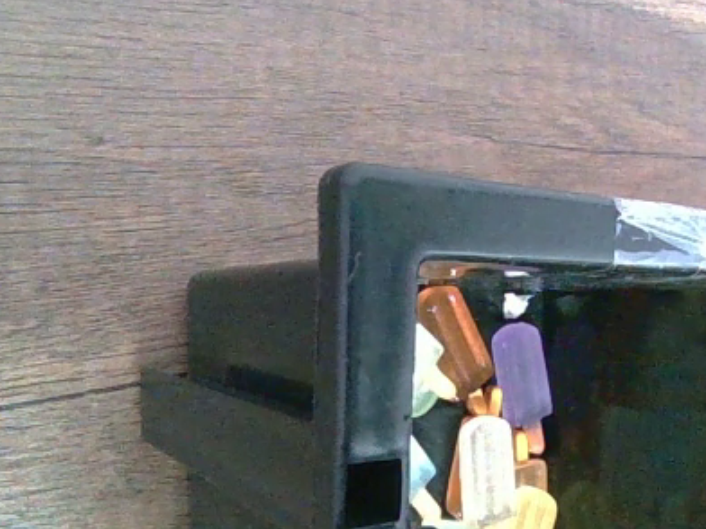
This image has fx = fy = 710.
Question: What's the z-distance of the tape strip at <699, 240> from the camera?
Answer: approximately 0.105 m

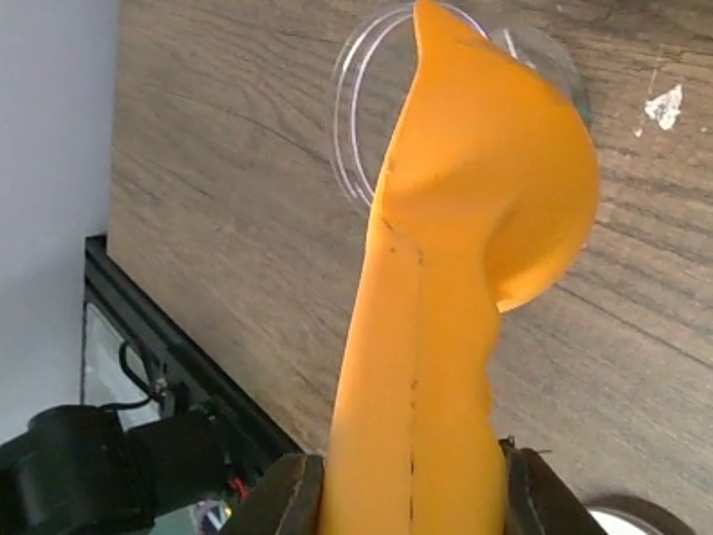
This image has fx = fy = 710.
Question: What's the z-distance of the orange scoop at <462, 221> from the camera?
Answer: approximately 0.121 m

